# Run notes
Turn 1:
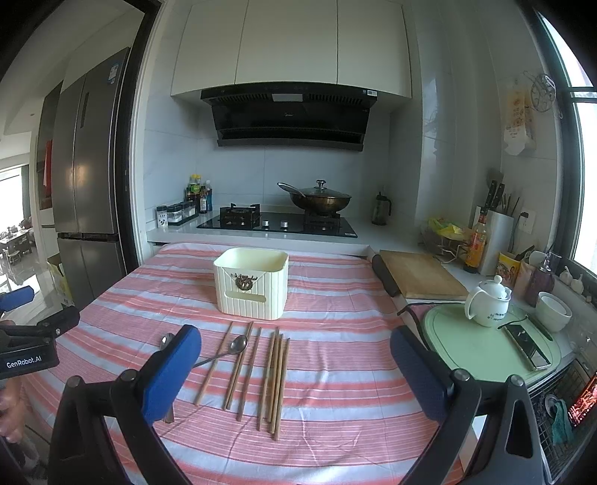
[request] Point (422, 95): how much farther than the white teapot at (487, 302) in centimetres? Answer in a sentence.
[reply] Taking the white teapot at (487, 302) as the reference, point (422, 95) is farther away by 38.4cm.
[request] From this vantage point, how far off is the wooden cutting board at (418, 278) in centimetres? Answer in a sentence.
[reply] The z-distance from the camera to the wooden cutting board at (418, 278) is 58.4cm.
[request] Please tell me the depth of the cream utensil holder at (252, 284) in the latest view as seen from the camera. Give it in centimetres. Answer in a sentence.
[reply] The z-distance from the camera to the cream utensil holder at (252, 284) in the latest view is 48.6cm.
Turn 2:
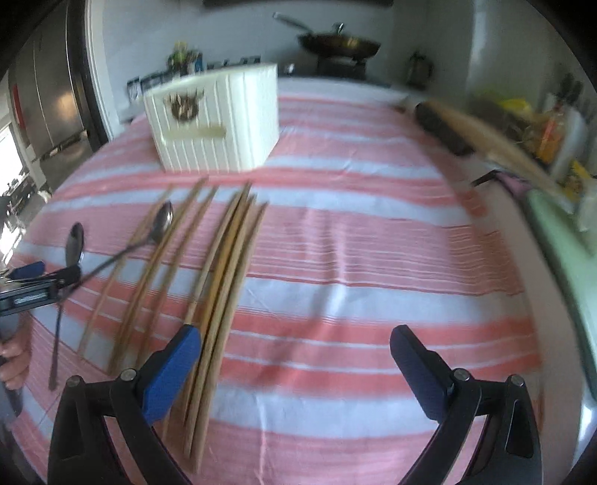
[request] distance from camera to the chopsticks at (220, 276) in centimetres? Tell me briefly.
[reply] Measured from the camera, the chopsticks at (220, 276) are 17.2cm away.
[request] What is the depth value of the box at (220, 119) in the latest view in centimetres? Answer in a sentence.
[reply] Seen from the camera, the box at (220, 119) in the latest view lies at a depth of 20.9cm.
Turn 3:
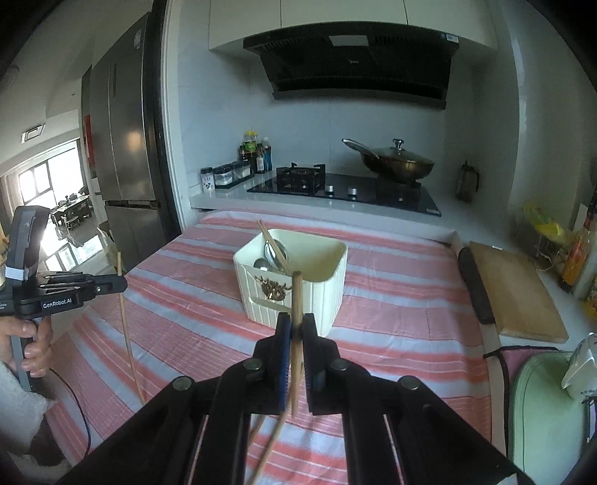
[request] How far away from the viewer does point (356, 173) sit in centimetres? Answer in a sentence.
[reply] As far as I can tell, point (356, 173) is 116.9cm from the camera.
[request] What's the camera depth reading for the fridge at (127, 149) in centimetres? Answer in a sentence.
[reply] The distance from the camera to the fridge at (127, 149) is 85.4cm.
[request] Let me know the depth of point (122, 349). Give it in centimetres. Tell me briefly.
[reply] In camera coordinates, point (122, 349) has a depth of 32.0cm.
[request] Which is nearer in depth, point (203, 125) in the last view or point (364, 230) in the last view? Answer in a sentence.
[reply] Between point (203, 125) in the last view and point (364, 230) in the last view, the one more in the foreground is point (364, 230) in the last view.
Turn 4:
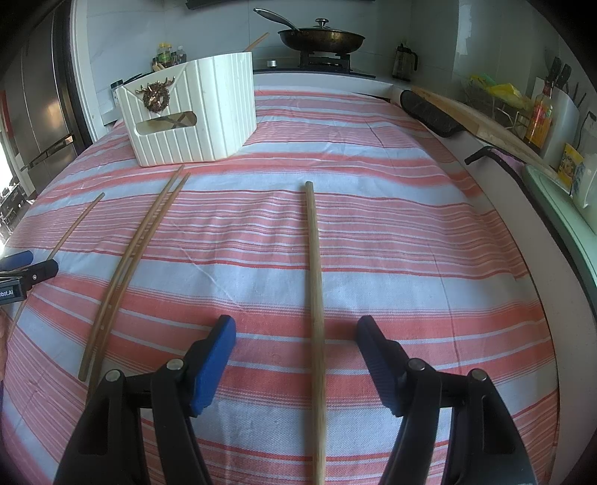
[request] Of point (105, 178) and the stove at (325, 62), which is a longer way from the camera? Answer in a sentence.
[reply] Seen from the camera, of point (105, 178) and the stove at (325, 62) the further one is the stove at (325, 62).
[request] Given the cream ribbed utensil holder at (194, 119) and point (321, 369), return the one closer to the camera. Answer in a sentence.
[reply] Comparing how far the cream ribbed utensil holder at (194, 119) and point (321, 369) are from the camera, the nearer is point (321, 369).
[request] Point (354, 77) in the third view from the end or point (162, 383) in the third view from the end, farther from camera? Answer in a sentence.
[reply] As for point (354, 77) in the third view from the end and point (162, 383) in the third view from the end, the farther away is point (354, 77) in the third view from the end.
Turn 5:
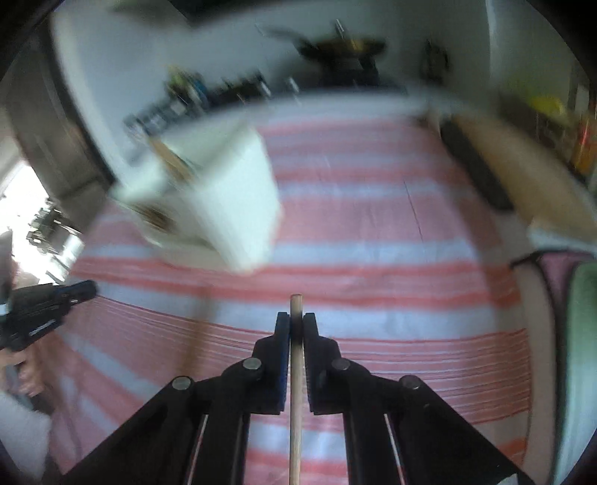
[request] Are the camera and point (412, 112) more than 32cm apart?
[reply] yes
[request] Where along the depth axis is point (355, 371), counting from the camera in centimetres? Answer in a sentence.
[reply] As far as I can tell, point (355, 371) is 6.9cm from the camera.
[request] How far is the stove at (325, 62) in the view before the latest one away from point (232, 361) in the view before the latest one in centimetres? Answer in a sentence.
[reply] The stove at (325, 62) in the view before the latest one and point (232, 361) in the view before the latest one are 89.5cm apart.
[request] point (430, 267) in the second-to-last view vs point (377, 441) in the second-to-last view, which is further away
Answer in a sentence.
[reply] Checking point (430, 267) in the second-to-last view against point (377, 441) in the second-to-last view, the farther from the camera turns out to be point (430, 267) in the second-to-last view.
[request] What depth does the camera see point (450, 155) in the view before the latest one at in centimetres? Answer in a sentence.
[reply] Point (450, 155) in the view before the latest one appears at a camera distance of 25.2cm.
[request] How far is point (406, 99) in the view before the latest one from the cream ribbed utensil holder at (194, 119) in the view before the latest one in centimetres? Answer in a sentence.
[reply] The 3D distance between point (406, 99) in the view before the latest one and the cream ribbed utensil holder at (194, 119) in the view before the latest one comes to 44.3cm.
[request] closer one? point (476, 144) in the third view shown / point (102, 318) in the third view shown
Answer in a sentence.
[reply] Between point (102, 318) in the third view shown and point (476, 144) in the third view shown, the nearer to the camera turns out to be point (102, 318) in the third view shown.
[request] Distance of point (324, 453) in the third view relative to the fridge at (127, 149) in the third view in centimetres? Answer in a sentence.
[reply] The 3D distance between the fridge at (127, 149) in the third view and point (324, 453) in the third view comes to 137.1cm.
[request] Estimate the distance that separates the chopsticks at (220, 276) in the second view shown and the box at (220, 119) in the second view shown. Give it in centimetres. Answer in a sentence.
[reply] The box at (220, 119) in the second view shown lies at a distance from the chopsticks at (220, 276) in the second view shown of about 17.1cm.
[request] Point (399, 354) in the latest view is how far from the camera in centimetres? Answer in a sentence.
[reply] The estimated depth of point (399, 354) in the latest view from the camera is 17.1cm.
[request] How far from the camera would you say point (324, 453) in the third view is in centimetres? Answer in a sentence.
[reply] In camera coordinates, point (324, 453) in the third view has a depth of 20.2cm.
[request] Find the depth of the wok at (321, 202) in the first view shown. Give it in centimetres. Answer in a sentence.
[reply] Along the camera's viewing axis, the wok at (321, 202) in the first view shown is 104.7cm out.
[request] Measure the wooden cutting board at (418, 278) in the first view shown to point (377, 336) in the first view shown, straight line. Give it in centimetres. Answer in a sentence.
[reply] Point (377, 336) in the first view shown lies at a distance from the wooden cutting board at (418, 278) in the first view shown of about 23.6cm.
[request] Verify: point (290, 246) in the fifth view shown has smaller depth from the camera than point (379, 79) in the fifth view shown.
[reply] yes
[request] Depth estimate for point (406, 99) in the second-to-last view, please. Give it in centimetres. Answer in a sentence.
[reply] From where the picture was taken, point (406, 99) in the second-to-last view is about 37.2cm away.
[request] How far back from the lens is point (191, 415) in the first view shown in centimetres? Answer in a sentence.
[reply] The picture puts point (191, 415) in the first view shown at a depth of 26.3cm.
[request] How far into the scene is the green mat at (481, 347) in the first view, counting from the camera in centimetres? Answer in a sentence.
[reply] The z-distance from the camera to the green mat at (481, 347) in the first view is 30.9cm.
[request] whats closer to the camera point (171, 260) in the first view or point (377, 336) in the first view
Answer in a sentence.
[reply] Of point (377, 336) in the first view and point (171, 260) in the first view, the one nearer the lens is point (377, 336) in the first view.
